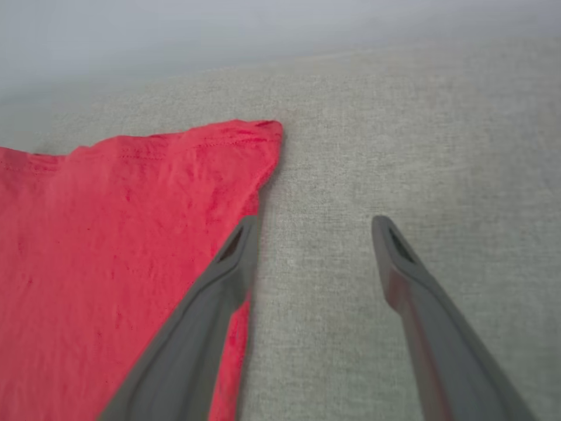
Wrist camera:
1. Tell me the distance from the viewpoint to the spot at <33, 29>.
391 millimetres.
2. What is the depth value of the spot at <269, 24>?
334 millimetres.
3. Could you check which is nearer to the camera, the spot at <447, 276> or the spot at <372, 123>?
The spot at <447, 276>.
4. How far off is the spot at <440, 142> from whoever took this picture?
178 millimetres.
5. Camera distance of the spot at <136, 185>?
239 millimetres.
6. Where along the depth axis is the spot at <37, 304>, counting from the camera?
224 millimetres.
